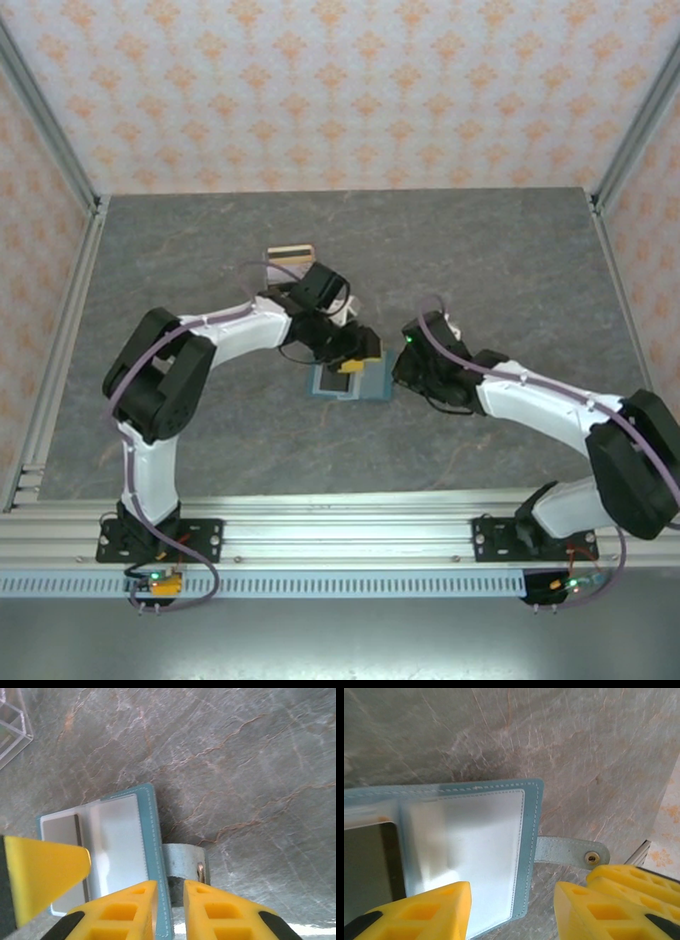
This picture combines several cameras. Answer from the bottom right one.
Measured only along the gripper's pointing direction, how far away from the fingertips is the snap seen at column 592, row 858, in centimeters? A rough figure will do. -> 5 centimeters in the pointing direction.
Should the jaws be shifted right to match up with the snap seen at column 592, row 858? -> yes
